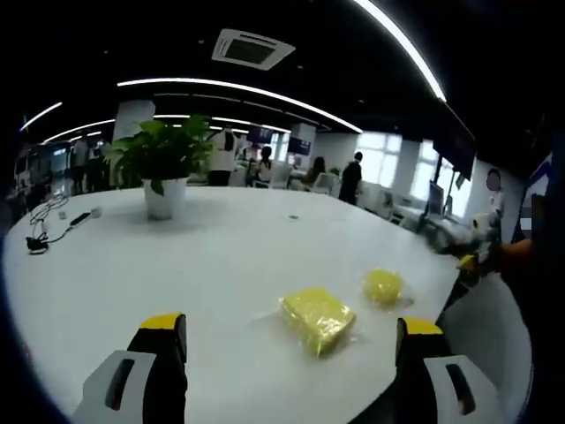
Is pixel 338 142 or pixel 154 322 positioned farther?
pixel 338 142

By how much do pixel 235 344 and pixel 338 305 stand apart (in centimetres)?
15.1

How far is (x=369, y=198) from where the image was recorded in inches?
181.93

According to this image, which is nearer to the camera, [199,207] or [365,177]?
[199,207]

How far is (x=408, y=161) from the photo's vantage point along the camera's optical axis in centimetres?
379.0

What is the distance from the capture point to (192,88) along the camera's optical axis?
3177 mm

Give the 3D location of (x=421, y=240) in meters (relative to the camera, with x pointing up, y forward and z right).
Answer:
(-0.060, 0.812, 0.681)

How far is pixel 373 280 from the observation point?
0.329 meters

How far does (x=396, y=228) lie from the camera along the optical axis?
93.9cm

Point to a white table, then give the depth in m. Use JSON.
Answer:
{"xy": [221, 257], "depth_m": 0.373}

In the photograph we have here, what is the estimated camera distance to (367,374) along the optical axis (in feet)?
0.562

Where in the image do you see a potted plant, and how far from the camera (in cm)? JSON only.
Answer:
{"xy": [163, 168], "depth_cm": 41.0}

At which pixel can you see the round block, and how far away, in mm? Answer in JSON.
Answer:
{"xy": [383, 286], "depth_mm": 312}

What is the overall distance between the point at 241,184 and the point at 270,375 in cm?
322.6

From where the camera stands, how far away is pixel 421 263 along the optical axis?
53.4 cm

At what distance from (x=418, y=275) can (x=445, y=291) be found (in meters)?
0.107

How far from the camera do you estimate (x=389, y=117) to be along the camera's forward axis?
3.461 meters

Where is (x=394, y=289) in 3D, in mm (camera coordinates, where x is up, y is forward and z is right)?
(-115, 309, 197)

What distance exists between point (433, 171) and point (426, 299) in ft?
14.492

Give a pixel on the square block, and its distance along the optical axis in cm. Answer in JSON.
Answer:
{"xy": [318, 318], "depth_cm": 21.6}

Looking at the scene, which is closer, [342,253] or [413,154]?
[342,253]
